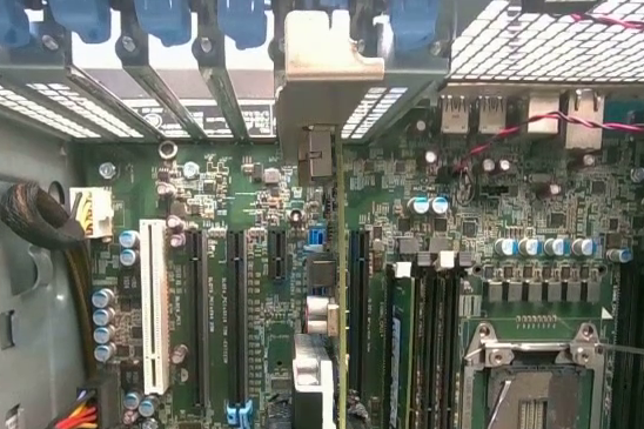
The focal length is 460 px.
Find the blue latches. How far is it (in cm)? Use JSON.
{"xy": [165, 9], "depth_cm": 10.8}
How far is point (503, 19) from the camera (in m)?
0.14
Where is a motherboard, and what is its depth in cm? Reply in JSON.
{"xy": [259, 221], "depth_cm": 23.5}
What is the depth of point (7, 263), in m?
0.18
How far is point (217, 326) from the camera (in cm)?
23.9
